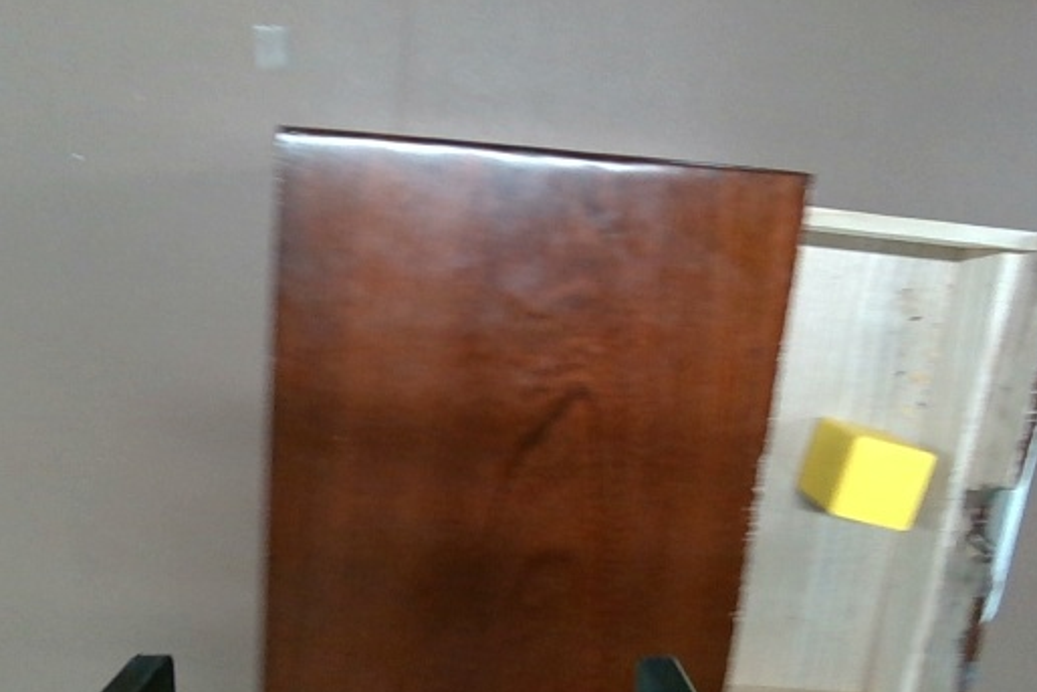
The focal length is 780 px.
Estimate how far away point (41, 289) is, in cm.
59.9
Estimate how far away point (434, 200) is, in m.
0.38
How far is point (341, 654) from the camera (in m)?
0.42
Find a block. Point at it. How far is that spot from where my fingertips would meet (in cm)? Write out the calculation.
Where the fingertips would meet: pixel (407, 683), depth ≈ 16.4 cm
Block: pixel (864, 475), depth ≈ 44.2 cm
Ahead = object depth - fingertip depth = 44.2 - 16.4 = 27.8 cm
Right of the fingertips ≈ 24.3 cm
Down from the fingertips ≈ -1.3 cm
Straight-line distance = sqrt(ahead^2 + right^2 + down^2) = sqrt(27.8^2 + 24.3^2 + (-1.3)^2) = 36.9 cm
